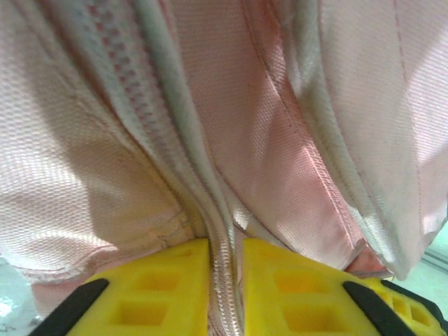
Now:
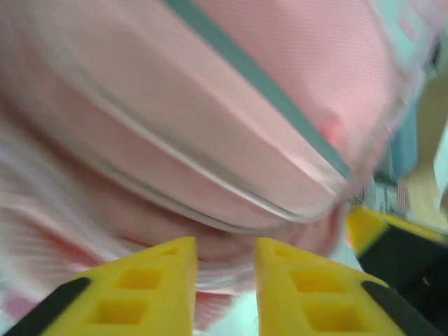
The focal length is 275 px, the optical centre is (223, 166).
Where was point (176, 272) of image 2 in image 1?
on the gripper
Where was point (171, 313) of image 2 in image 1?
on the gripper
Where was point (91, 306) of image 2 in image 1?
on the gripper
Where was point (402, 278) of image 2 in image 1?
out of view
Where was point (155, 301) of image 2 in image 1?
on the gripper
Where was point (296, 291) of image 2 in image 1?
on the gripper
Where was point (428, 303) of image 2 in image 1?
out of view
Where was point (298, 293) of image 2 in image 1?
on the gripper
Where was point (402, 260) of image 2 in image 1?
out of view
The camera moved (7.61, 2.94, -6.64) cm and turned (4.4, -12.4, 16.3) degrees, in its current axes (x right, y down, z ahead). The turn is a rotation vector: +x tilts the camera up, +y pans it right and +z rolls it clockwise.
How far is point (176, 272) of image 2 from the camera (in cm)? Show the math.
In image 1: it moves with the camera, so can't triangulate
Depth: about 6.9 cm
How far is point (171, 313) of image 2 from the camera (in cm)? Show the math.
In image 1: it moves with the camera, so can't triangulate
Depth: about 6.0 cm
